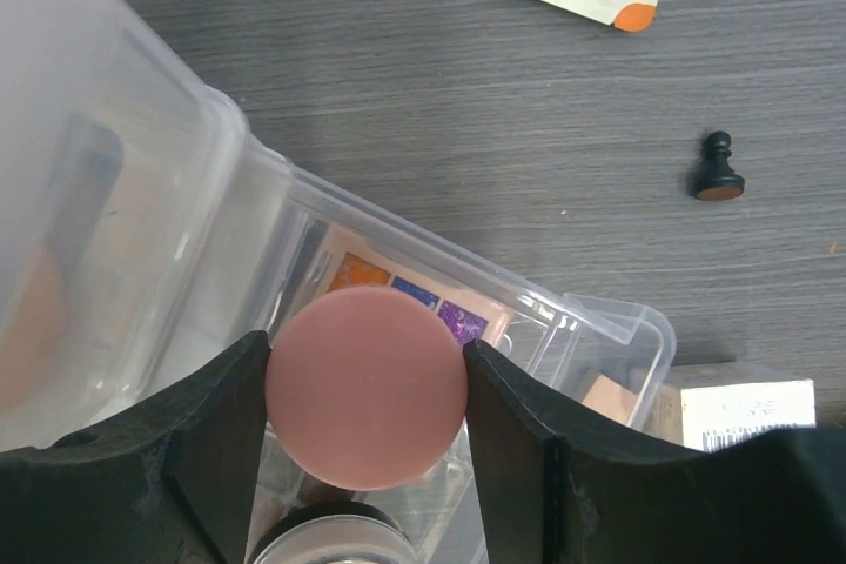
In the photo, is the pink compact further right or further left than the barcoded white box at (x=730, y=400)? left
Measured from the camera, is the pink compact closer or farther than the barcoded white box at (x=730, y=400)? closer
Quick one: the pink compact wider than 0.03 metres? yes
